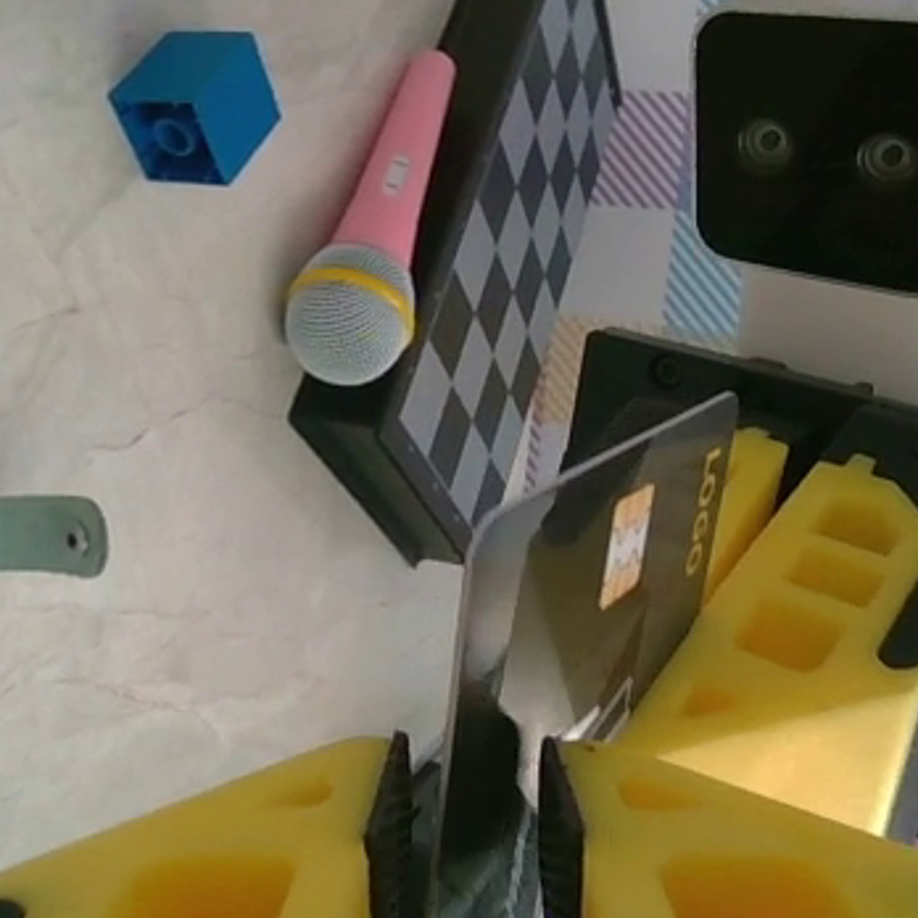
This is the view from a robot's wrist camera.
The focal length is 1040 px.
### Tell me if the fingertips are on the left or right side of the pink toy microphone at (x=373, y=233) as seen in the image.
right

### Horizontal direction for moving the pink toy microphone at (x=373, y=233) to the blue building block at (x=196, y=106)? (left/right)
left

